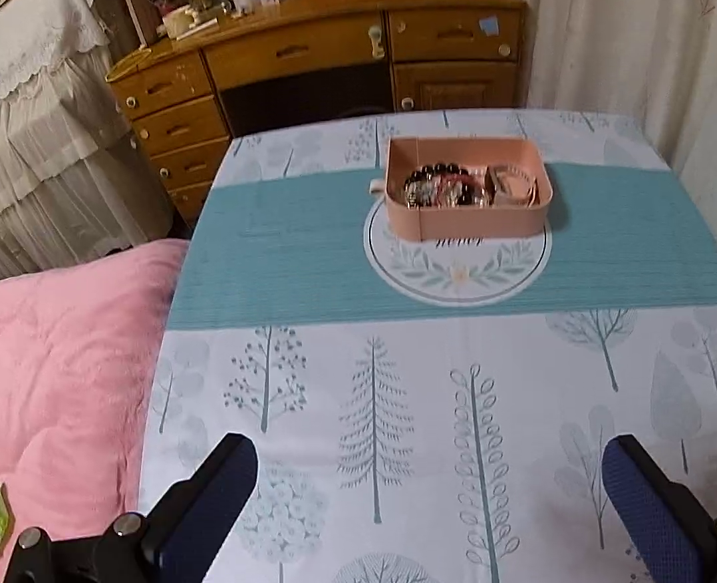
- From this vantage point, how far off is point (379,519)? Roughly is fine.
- It's 0.28 meters away.
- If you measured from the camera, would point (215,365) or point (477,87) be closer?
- Point (215,365), it seems.
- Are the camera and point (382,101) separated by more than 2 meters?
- Nope.
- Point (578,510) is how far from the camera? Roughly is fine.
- 0.25 meters.
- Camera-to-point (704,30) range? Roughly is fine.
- Looks like 0.31 meters.
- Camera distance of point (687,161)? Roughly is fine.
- Estimated at 0.40 meters.
